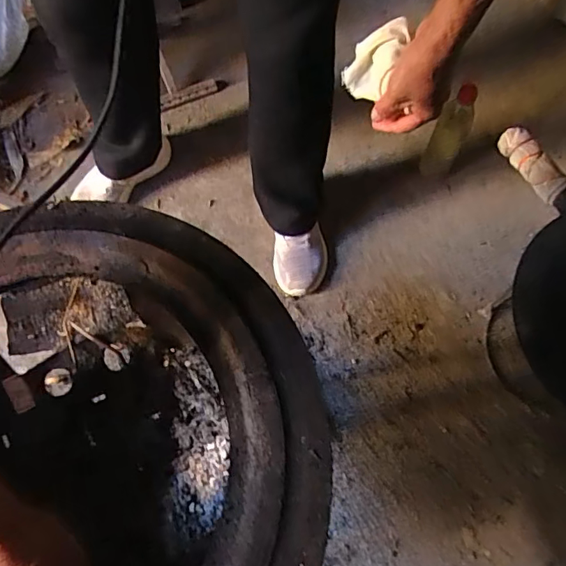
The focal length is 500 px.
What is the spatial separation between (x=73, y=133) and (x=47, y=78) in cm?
15.8

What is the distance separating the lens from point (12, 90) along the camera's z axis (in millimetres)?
1092

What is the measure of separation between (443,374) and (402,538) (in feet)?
0.93

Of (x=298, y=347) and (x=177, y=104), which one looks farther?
(x=177, y=104)

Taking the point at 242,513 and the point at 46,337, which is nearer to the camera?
the point at 242,513

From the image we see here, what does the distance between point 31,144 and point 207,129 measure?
38.0 centimetres

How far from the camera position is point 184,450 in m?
0.50

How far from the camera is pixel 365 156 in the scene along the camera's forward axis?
1062 mm

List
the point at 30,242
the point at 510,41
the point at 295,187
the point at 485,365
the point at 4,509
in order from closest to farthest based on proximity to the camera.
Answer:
the point at 4,509
the point at 30,242
the point at 295,187
the point at 485,365
the point at 510,41

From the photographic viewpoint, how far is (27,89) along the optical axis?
3.628ft

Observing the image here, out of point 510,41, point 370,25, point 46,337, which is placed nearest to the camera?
point 46,337

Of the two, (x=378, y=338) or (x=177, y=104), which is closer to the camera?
(x=378, y=338)

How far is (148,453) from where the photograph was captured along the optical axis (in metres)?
0.50

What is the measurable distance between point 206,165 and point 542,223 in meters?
0.69

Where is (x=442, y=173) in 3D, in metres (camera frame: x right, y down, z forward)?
(0.325, -0.224, 1.025)

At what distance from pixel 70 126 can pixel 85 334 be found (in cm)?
72.3

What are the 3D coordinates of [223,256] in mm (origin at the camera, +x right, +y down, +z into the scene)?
(-45, -20, 379)

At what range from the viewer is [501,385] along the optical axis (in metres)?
0.89

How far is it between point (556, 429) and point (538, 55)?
30.20 inches

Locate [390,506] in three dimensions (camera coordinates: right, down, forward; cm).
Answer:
(17.6, 36.7, 81.7)

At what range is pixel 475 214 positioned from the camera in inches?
39.68

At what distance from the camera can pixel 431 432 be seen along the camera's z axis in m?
0.86

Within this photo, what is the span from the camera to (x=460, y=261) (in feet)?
3.20
